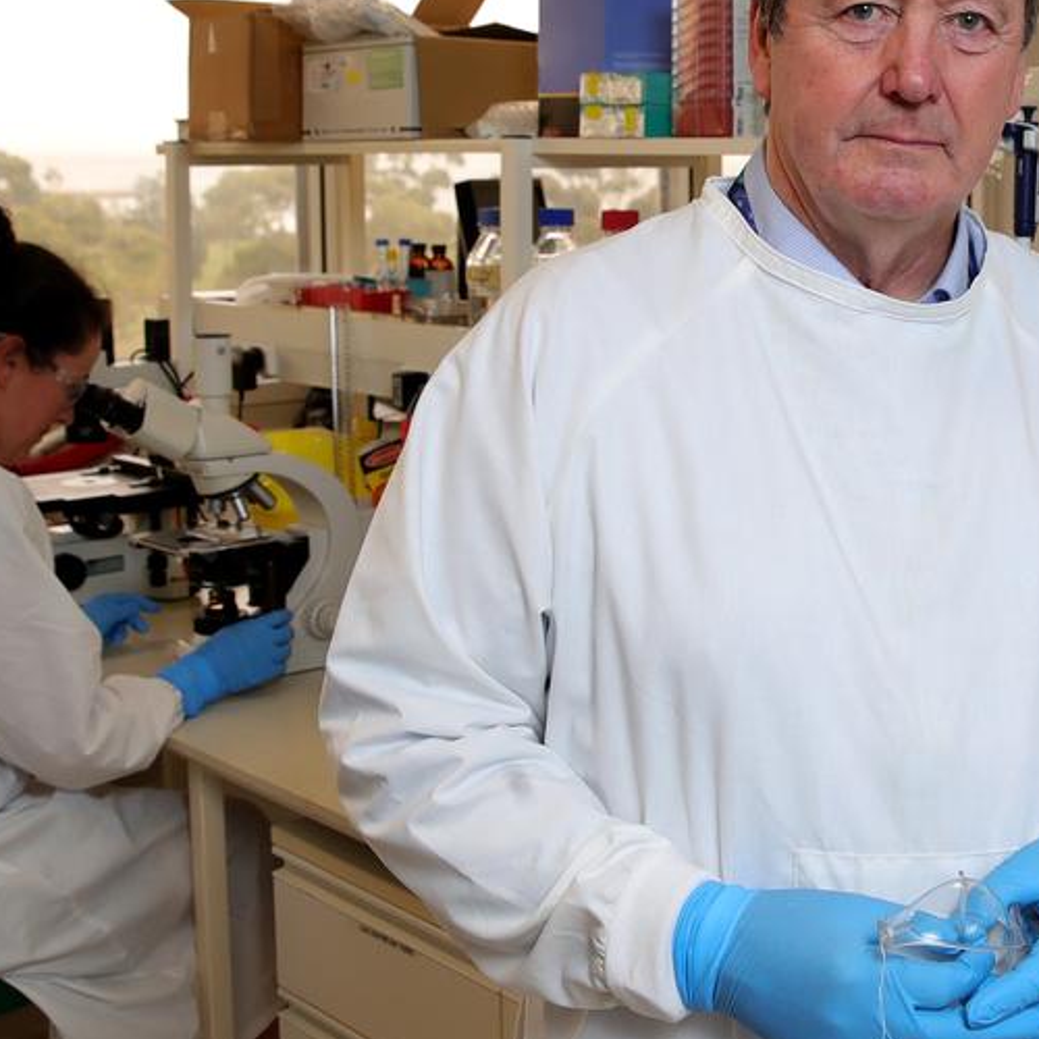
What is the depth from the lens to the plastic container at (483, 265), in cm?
280.5
